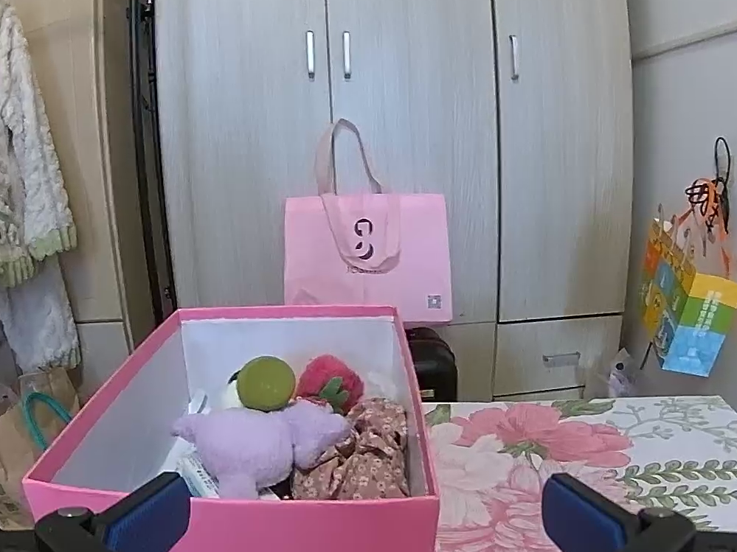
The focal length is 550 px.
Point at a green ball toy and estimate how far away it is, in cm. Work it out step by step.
Location: (268, 382)
Endpoints: (236, 384), (295, 384)
Size in the image = 295 - 236 = 59 px
Physical size ≈ 4.1 cm
Depth = focal length * physical size / size in the image = 550 * 4.1 / 59 = 38.2 cm
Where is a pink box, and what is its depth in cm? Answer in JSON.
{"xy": [235, 550], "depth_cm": 23.4}
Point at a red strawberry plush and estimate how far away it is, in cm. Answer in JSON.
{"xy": [330, 377], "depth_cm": 41.3}
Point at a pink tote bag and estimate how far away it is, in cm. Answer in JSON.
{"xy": [368, 256], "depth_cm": 101.1}
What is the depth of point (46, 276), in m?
1.108
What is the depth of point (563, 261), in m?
1.169
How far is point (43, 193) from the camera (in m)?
0.961
